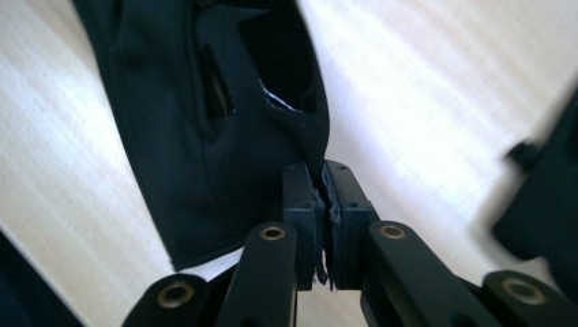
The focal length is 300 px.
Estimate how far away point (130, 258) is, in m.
0.14
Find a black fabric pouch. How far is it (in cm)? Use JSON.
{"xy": [207, 64], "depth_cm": 12.0}
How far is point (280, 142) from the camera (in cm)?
11.4
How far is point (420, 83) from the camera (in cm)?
15.8
